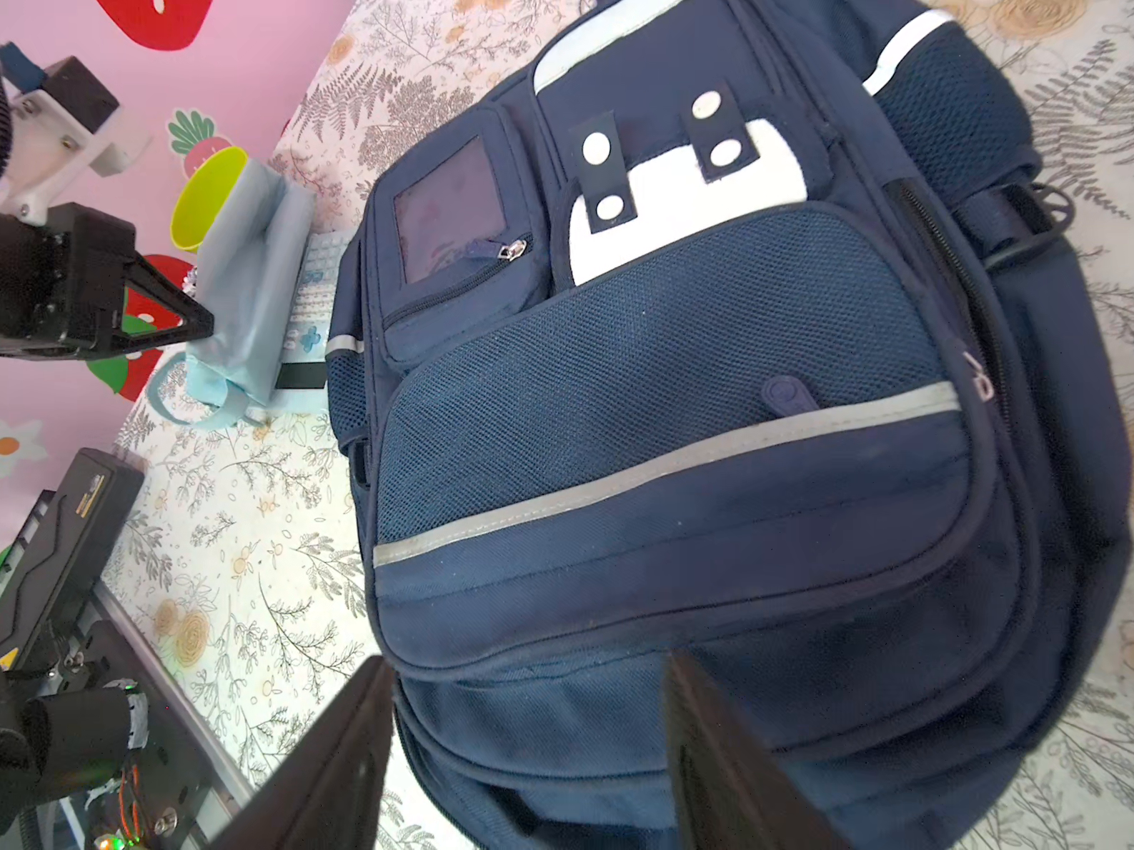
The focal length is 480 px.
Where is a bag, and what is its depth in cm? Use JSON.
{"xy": [251, 250], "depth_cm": 40.9}
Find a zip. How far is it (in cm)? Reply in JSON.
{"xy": [980, 321], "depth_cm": 17.6}
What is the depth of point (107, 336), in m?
0.233
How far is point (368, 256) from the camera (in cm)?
35.6
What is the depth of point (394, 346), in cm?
30.4
